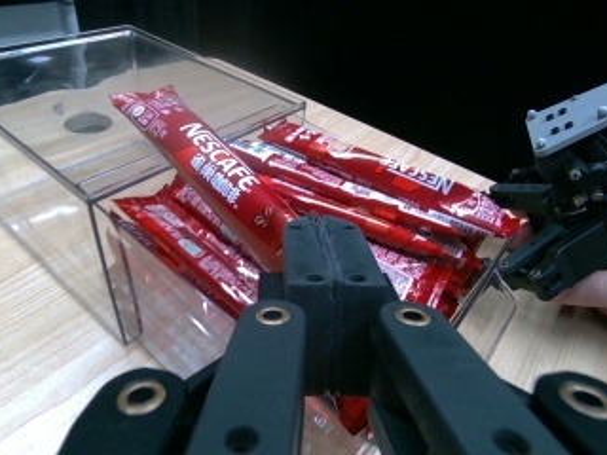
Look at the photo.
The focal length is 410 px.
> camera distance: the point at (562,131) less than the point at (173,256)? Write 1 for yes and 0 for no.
0
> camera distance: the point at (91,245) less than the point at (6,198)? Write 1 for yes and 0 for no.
1
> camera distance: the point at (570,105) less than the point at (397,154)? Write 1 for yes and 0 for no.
1
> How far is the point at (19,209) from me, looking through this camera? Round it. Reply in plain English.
Looking through the camera, the point at (19,209) is about 24 cm away.
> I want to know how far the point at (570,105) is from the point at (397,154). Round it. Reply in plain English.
The estimated distance from the point at (397,154) to the point at (570,105) is 21 cm.
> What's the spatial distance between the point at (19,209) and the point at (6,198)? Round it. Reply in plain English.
The point at (19,209) and the point at (6,198) sit about 2 cm from each other.
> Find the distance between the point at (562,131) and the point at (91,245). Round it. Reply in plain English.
Taking depth into account, the point at (562,131) and the point at (91,245) are 26 cm apart.
